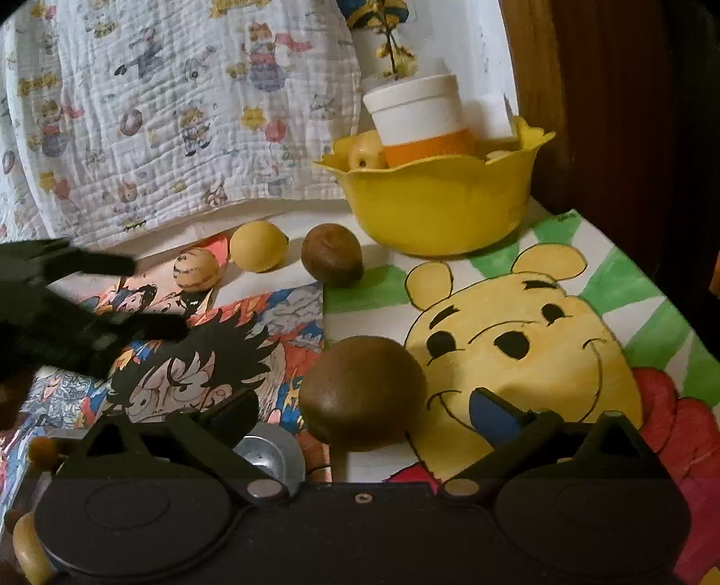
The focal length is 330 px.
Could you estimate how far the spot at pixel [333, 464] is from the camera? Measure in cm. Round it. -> I'd say 16 cm.
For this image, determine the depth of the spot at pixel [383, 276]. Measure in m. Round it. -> Depth: 0.29 m.
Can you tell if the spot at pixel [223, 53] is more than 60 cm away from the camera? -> No
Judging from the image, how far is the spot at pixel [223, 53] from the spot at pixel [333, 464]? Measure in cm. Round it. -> Around 40 cm.
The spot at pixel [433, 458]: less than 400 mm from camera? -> Yes
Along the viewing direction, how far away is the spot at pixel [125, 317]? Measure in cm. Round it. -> Maybe 14 cm.
